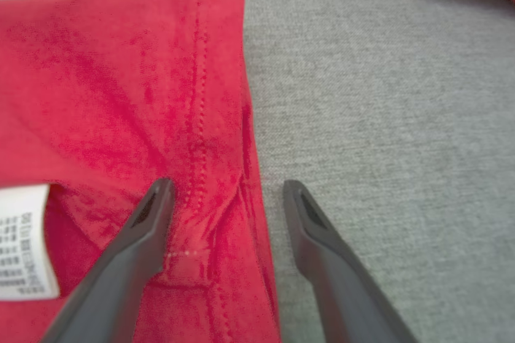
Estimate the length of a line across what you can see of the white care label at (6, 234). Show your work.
True size ≈ 3.1 cm
Opposite edges: (2, 188), (12, 301)
Apparent size = √((12 − 2)² + (301 − 188)²) = 113 px
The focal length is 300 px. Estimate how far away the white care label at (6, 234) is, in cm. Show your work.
Distance from the camera = focal length × true size / apparent size = 300 × 3.1 / 113 = 8.2 cm
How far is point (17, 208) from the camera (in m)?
0.081
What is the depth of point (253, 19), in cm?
13.6
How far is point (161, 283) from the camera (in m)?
0.084
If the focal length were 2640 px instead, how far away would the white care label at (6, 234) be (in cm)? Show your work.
Distance from the camera = focal length × true size / apparent size = 2640 × 3.1 / 113 = 72.4 cm
